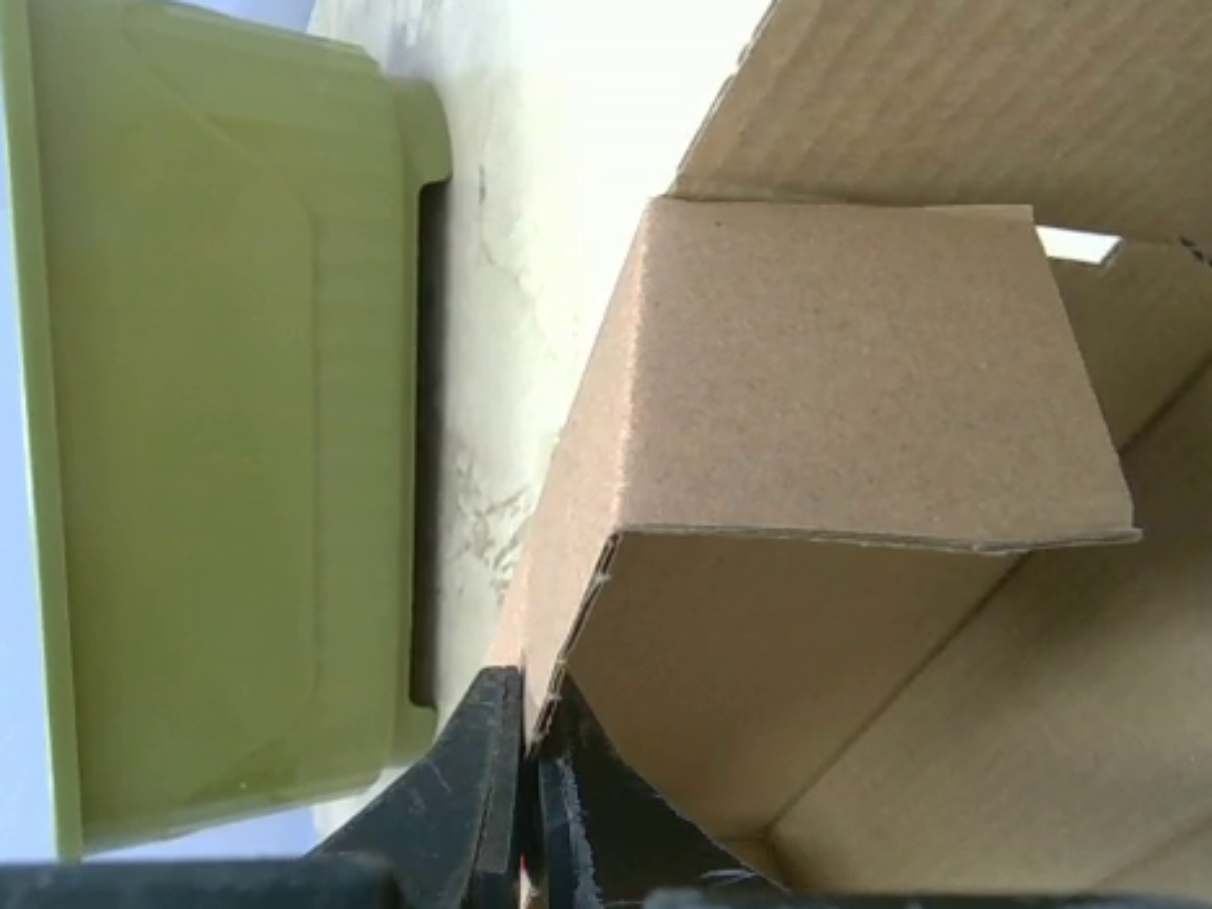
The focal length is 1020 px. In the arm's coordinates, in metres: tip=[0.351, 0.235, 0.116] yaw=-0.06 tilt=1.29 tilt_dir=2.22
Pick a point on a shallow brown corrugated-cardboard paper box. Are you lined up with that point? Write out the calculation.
Shallow brown corrugated-cardboard paper box: at (845, 602)
Where the gripper would land if lowered vertically: (994, 657)
Error right in the image: about -0.003 m
Error up in the image: about 0.012 m
Image right, in the arm's axes = (cos(yaw), sin(yaw)) = (cos(-0.06), sin(-0.06)) = (0.998, -0.060)
Image up, in the arm's axes = (-sin(yaw), cos(yaw)) = (0.060, 0.998)
Move = error right * image right + error up * image up = -0.003 * (0.998, -0.060) + 0.012 * (0.060, 0.998) = (-0.002, 0.012) m
Goal = tip + move = (0.351, 0.235) + (-0.002, 0.012) = (0.349, 0.247) m
Length of the move = sqrt((-0.002)^2 + 0.012^2) = 0.012 m
Lined up (within 0.02 m)? 0.012 < 0.02, so yes
